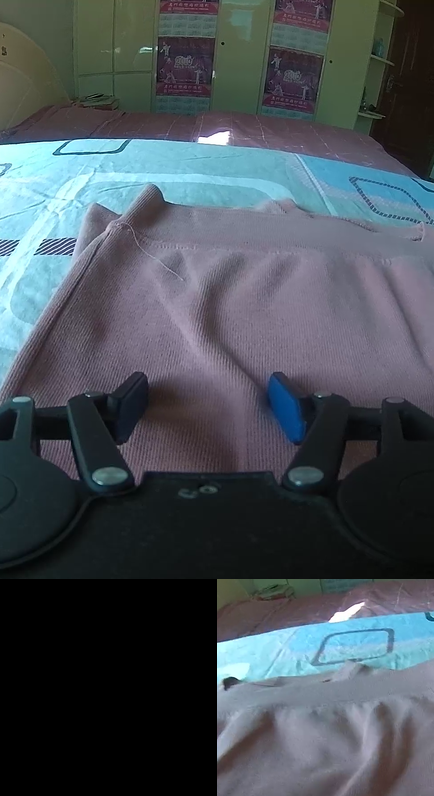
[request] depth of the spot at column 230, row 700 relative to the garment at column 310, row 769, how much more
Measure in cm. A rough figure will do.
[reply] 13 cm
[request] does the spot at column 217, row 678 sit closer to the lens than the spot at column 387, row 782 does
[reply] no
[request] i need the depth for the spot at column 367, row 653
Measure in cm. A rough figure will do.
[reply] 41 cm
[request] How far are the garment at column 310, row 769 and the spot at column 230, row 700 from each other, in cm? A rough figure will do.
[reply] 17 cm
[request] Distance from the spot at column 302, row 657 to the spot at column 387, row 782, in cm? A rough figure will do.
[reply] 27 cm
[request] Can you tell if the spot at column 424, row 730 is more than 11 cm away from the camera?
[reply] yes
